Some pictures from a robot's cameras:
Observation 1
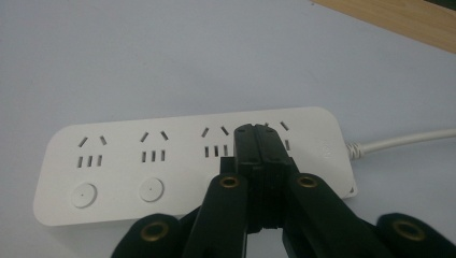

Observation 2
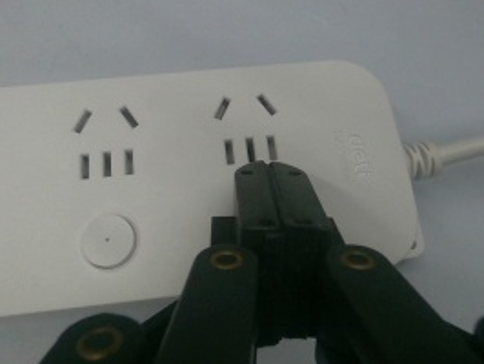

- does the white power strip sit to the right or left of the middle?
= left
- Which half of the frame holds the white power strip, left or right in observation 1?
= left
